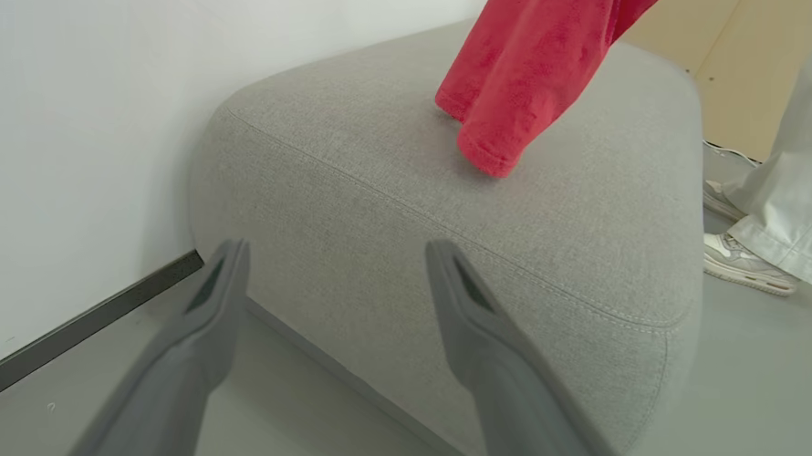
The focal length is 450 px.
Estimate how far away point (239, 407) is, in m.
0.56
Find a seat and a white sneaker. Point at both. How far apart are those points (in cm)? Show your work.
Seat: pixel (403, 174), depth ≈ 41.4 cm
White sneaker: pixel (744, 261), depth ≈ 94.4 cm
Difference across the image ≈ 83.0 cm
Depth difference = 94.4 − 41.4 = 53.0 cm
Straight-line distance = √(difference across the image² + depth difference²) = √(83.0² + 53.0²) = 98.5 cm
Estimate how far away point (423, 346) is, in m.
0.41
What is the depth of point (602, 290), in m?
0.34
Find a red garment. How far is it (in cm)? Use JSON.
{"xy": [557, 9], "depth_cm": 32.4}
